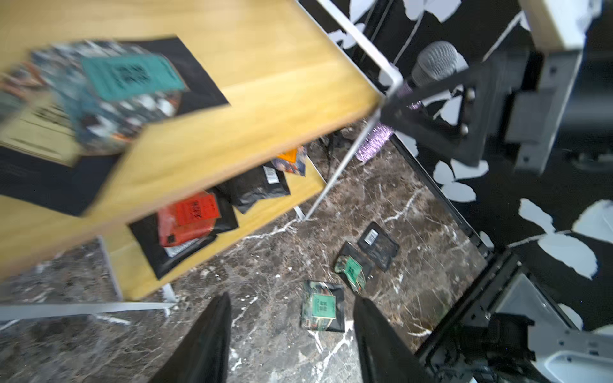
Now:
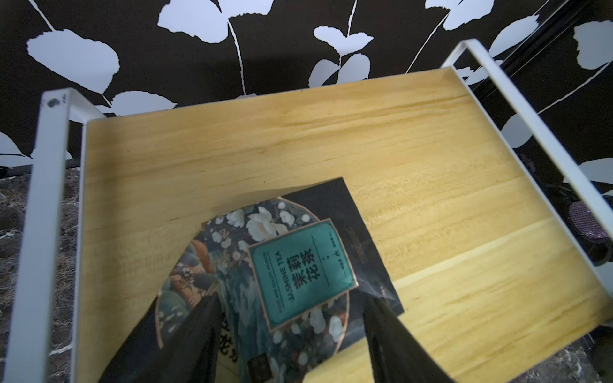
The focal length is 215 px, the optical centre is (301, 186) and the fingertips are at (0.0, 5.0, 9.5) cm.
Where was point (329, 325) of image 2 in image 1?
[158, 105]
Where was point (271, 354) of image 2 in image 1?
[99, 114]
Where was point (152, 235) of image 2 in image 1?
out of view
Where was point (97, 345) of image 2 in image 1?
out of view
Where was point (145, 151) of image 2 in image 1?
out of view
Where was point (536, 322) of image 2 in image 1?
[328, 106]
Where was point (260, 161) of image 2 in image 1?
[95, 22]
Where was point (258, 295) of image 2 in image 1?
[88, 83]
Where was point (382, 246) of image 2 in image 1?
[210, 69]
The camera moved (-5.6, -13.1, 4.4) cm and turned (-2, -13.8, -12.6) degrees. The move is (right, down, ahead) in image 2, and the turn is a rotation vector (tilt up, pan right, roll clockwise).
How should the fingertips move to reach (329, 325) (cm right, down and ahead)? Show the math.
Match in image 1: (158, 105)
Lens distortion: small
With the camera's turn undone = (158, 105) rotated by (2, 13.8, 12.6) degrees = (241, 84)
Shift in y = 84 - 325 = -241 px
Pixels from centre = 84 - 186 = -102 px
Depth = (focal length * move down - pixels from centre * move ahead) / shift = (215 * (-13.1) - (-102) * 4.4) / (-241) = (-2816.5 - (-448.8)) / (-241) = -2367.7 / (-241) = 9.8 cm
Right of the camera ~ 1.3 cm
Down from the camera ~ 6.0 cm
Offset = (right, down, depth) - fingertips = (1.3, 6.0, 9.8) - (0.0, 5.0, 9.5) = (1.3, 1.0, 0.3) cm
If I closed now, would that point be between the fingertips? yes
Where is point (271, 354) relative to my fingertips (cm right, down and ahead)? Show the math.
Match in image 1: (99, 114)
Lens distortion: small
With the camera's turn undone = (99, 114) rotated by (2, 13.8, 12.6) degrees = (195, 86)
Shift in y = 86 - 354 = -268 px
Pixels from centre = 86 - 186 = -100 px
Depth = (focal length * move down - pixels from centre * move ahead) / shift = (215 * (-13.1) - (-100) * 4.4) / (-268) = (-2816.5 - (-440)) / (-268) = -2376.5 / (-268) = 8.9 cm
Right of the camera ~ -1.2 cm
Down from the camera ~ 6.5 cm
Offset = (right, down, depth) - fingertips = (-1.2, 6.5, 8.9) - (0.0, 5.0, 9.5) = (-1.2, 1.5, -0.6) cm
If I closed now, would that point be between the fingertips? maybe
